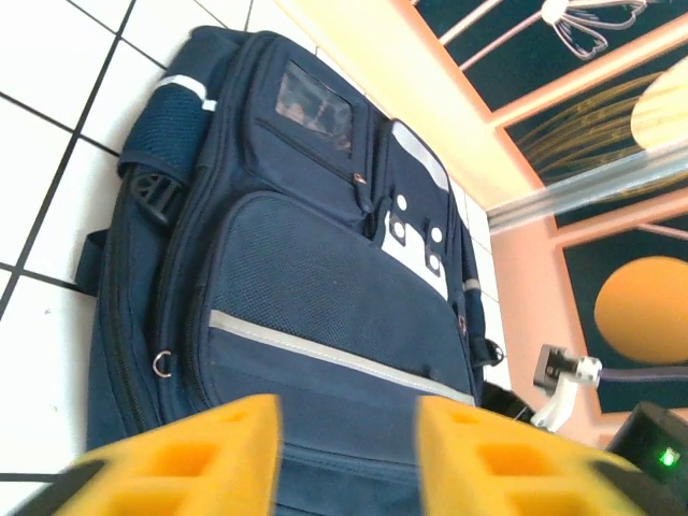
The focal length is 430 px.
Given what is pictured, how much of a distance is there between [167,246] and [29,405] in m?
0.11

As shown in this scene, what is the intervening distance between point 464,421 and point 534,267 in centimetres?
84.3

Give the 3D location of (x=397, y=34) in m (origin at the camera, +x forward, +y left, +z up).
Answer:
(0.569, -0.074, 0.304)

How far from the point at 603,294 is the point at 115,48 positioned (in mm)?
793

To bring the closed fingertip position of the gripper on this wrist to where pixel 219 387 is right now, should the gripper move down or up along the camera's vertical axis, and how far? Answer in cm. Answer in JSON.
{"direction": "down", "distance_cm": 3.1}

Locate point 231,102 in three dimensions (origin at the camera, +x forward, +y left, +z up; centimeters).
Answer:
(30.6, 8.0, 11.4)

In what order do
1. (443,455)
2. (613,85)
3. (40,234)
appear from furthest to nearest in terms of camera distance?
(613,85)
(40,234)
(443,455)

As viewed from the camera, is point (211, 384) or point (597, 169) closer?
point (211, 384)

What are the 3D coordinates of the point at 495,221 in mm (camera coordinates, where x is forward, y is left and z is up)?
(919, -331, 83)

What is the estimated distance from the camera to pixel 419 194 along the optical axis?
1.431 feet

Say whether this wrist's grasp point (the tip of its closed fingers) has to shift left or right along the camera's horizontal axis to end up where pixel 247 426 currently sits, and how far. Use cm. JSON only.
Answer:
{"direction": "left", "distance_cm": 1.8}

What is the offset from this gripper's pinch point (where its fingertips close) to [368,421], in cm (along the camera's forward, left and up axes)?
(17.6, -1.5, -6.8)

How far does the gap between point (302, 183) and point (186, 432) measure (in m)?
0.25

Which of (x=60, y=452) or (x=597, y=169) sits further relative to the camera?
(x=597, y=169)

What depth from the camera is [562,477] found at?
60 millimetres

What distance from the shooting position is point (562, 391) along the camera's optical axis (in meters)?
0.37

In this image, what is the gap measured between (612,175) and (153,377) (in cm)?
85.7

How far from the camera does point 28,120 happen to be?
0.842ft

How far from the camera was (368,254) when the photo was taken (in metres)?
0.33

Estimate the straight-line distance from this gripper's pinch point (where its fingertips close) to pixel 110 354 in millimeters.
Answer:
171

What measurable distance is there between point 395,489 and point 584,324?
0.61 meters

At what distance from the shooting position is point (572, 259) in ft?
2.63

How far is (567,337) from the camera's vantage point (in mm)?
753

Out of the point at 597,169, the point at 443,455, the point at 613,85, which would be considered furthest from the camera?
the point at 597,169

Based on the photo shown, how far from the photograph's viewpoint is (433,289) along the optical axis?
38.3cm

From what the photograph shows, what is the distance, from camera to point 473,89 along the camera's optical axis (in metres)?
0.65

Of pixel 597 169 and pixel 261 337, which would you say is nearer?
pixel 261 337
